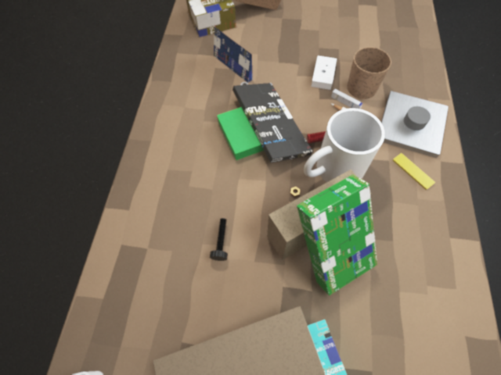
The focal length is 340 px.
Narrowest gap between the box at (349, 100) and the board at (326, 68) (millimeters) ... 12
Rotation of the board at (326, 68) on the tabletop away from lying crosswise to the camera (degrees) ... 76
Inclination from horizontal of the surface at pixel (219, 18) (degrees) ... 90
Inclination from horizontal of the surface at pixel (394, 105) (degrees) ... 0
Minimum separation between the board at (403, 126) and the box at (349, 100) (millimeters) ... 39
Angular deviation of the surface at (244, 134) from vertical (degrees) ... 90
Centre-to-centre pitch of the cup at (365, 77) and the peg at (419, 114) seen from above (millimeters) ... 111
